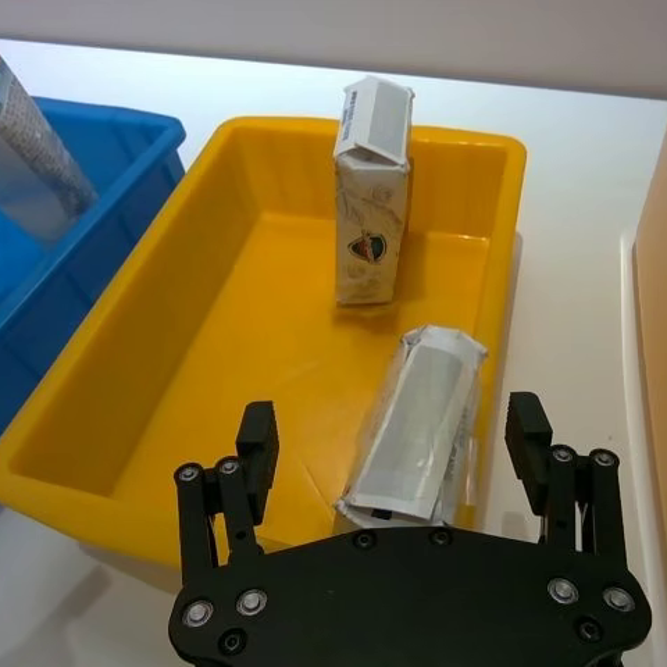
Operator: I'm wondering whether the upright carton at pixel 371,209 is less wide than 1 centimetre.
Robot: No
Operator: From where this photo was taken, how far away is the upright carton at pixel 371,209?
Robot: About 0.253 metres
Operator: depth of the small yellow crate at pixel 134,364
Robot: About 0.263 metres
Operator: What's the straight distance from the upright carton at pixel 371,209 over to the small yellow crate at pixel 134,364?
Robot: About 0.136 metres
